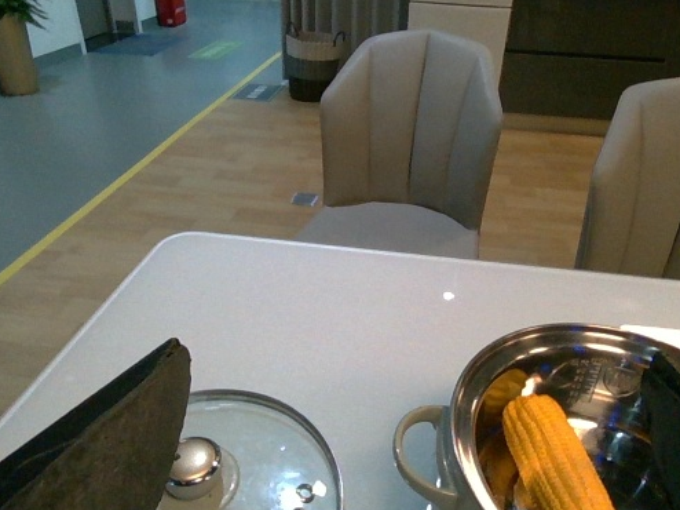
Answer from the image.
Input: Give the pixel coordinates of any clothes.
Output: I'd need a view that shows the clothes, and this one doesn't.
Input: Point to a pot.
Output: (472, 392)
